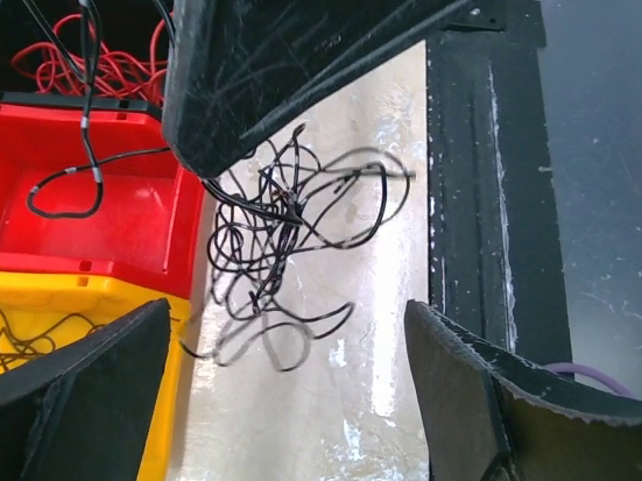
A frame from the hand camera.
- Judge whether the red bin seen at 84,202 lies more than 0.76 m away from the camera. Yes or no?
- No.
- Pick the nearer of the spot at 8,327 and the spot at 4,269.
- The spot at 4,269.
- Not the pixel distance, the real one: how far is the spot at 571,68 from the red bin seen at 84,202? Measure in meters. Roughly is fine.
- Approximately 0.48 m.
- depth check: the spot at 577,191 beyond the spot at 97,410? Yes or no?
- Yes.
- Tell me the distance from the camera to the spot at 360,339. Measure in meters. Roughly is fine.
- Approximately 0.35 m.
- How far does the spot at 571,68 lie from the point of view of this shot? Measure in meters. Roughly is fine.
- Approximately 0.46 m.
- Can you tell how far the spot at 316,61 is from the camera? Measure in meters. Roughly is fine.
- Approximately 0.09 m.
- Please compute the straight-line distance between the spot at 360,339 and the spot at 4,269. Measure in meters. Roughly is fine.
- Approximately 0.25 m.
